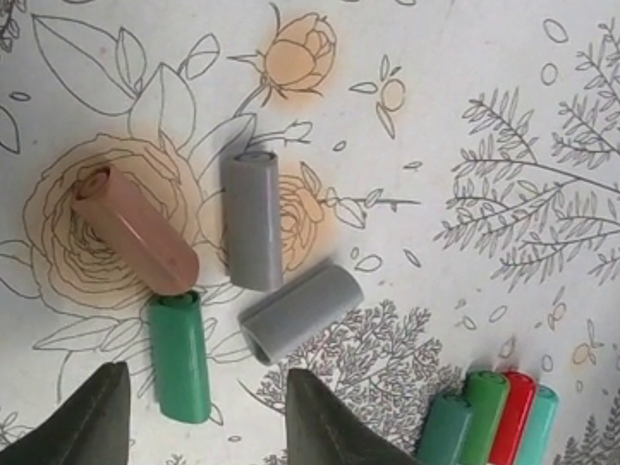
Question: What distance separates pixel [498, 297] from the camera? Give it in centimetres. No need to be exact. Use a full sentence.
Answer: The z-distance from the camera to pixel [498, 297] is 24 cm.

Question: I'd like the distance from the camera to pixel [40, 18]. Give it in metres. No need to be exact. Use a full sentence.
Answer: Measured from the camera, pixel [40, 18] is 0.13 m away.

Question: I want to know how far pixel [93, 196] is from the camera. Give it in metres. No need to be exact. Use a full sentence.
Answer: Measured from the camera, pixel [93, 196] is 0.14 m away.

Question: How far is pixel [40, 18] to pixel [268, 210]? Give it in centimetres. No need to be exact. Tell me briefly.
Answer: Straight-line distance, pixel [40, 18] to pixel [268, 210]: 6 cm.

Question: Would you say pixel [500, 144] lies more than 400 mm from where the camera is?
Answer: No.

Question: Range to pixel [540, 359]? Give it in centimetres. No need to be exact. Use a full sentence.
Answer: From where the picture was taken, pixel [540, 359] is about 26 cm away.

